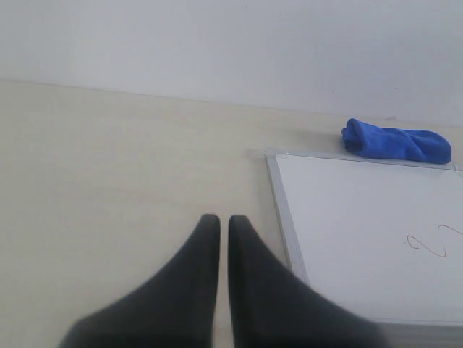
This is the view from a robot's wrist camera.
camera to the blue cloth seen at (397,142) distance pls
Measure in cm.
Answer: Close to 54.8 cm.
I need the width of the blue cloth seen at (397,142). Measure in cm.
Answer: My estimate is 5.4 cm.
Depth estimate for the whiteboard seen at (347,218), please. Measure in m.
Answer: Roughly 0.421 m.
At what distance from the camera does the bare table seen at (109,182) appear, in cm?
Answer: Maybe 44.0 cm.
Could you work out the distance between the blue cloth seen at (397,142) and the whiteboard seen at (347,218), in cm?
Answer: The distance is about 19.7 cm.
